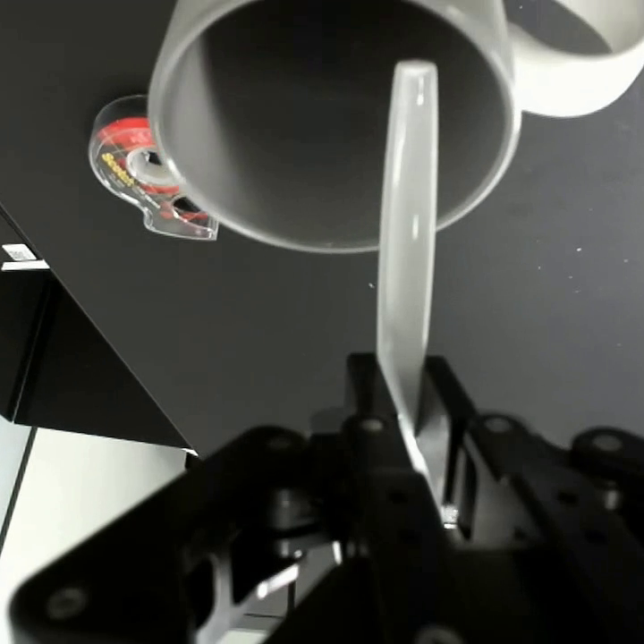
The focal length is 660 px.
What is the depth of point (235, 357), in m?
0.540
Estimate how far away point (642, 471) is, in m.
0.112
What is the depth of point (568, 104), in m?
0.163
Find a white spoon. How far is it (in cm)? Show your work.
Pixel: (410, 224)
Endpoints: (379, 264), (434, 267)
Span in the image = sqrt((434 - 379)^2 + (267 - 264)^2) = 55 px
Physical span: about 1.3 cm
Distance = focal length * physical span / span in the image = 660 * 1.3 / 55 = 15.6 cm
